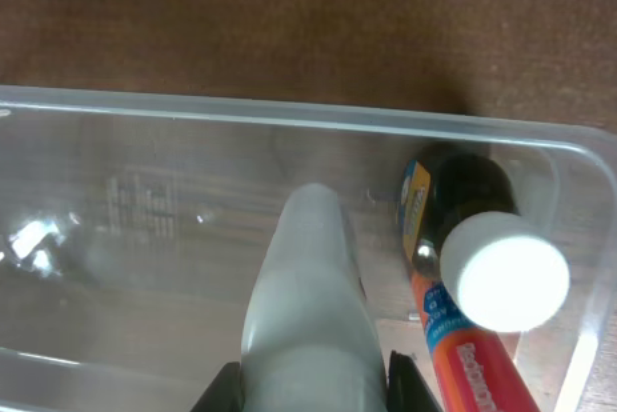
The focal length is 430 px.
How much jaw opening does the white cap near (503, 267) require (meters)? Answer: about 0.034m
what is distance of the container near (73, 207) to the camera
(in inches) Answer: about 10.2in
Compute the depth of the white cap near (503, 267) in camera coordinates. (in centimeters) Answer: about 11.2cm
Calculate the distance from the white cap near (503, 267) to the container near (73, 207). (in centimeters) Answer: about 23.7cm
